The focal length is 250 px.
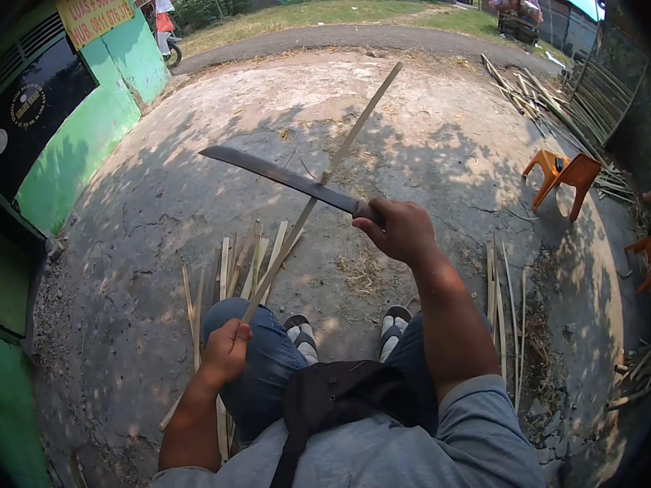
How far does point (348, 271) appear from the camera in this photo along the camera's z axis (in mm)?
887

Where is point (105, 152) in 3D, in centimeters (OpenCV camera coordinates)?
(-175.4, -75.1, 131.1)

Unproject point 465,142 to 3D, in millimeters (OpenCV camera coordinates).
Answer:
(781, -570, 1157)

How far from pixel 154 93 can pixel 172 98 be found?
0.275 meters

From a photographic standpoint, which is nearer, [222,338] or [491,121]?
[222,338]

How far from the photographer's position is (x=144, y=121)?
160.2 centimetres

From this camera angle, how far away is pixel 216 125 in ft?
4.552

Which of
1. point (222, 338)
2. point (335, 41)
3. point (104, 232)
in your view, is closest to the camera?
point (222, 338)

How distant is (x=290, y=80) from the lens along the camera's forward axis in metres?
1.672

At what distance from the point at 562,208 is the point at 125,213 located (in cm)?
237.4

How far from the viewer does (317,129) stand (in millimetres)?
1272

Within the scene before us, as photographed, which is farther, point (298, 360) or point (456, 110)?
point (456, 110)

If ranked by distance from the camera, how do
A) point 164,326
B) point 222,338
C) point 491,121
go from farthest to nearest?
point 491,121, point 164,326, point 222,338

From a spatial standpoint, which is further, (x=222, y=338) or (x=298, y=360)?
(x=298, y=360)

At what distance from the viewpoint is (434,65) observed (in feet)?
5.585

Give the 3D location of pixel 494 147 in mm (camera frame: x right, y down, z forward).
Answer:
(988, -568, 1133)

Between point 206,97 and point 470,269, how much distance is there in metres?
2.214

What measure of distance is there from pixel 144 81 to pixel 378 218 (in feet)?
9.331

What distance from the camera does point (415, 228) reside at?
0.368 meters

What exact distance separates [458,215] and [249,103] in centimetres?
153.3

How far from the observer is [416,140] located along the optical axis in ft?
3.884

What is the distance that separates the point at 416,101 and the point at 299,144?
2.858 ft

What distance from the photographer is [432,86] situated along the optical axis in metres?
1.498
